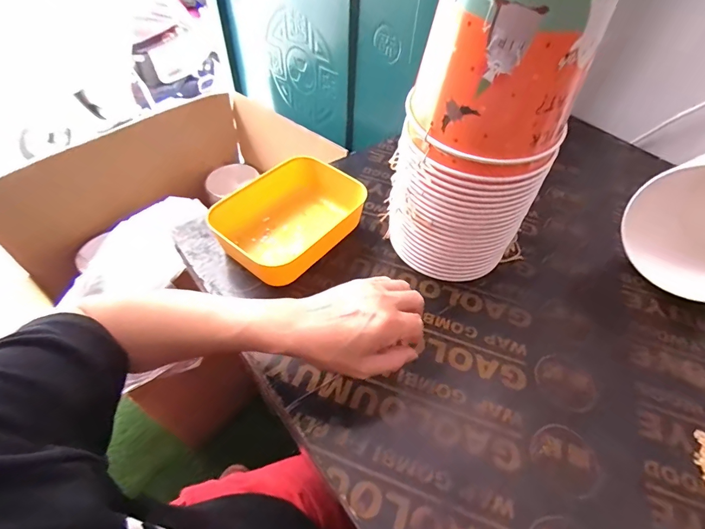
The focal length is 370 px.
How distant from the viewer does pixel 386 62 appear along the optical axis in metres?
0.76

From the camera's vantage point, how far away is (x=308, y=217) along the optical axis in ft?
1.77

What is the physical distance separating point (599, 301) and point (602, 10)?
1.097 ft

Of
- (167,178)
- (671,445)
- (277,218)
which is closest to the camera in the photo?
(671,445)

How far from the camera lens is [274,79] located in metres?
0.98

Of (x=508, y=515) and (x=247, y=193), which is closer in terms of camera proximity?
(x=508, y=515)

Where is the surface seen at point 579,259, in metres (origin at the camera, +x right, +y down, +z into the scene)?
(0.317, -0.007, 0.514)

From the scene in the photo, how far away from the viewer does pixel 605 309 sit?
0.46 m

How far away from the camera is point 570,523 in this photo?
0.32 m

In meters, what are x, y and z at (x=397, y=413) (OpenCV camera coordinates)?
(0.045, 0.152, 0.374)

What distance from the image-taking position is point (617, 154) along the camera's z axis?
26.53 inches

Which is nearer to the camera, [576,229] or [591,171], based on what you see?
[576,229]

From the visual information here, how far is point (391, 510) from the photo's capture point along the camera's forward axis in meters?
0.32

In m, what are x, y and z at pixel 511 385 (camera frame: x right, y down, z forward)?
(0.171, 0.130, 0.397)

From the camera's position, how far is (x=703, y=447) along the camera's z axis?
1.185 ft

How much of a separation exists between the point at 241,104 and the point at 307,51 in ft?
1.18

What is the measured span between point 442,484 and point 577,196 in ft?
1.61

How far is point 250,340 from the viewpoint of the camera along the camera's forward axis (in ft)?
1.04

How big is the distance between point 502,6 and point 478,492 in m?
0.40

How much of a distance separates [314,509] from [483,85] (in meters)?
0.56

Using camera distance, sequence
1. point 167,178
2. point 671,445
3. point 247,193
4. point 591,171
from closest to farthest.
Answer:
point 671,445
point 247,193
point 591,171
point 167,178

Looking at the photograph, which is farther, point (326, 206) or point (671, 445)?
point (326, 206)

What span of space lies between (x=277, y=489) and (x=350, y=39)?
0.83 m
